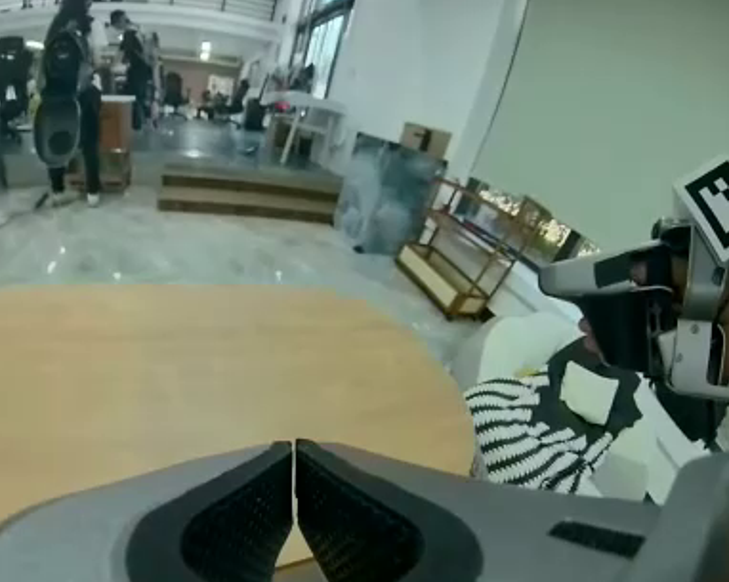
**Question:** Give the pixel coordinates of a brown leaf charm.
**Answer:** Not found.

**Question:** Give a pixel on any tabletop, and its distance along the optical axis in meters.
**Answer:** x=142, y=386, 0.3 m

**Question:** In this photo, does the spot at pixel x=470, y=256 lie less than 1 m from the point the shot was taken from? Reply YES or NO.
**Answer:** NO.

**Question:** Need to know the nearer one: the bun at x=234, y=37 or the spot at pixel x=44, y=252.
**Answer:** Can't see any bun.

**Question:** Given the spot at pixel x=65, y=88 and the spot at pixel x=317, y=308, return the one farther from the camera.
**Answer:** spot at pixel x=65, y=88

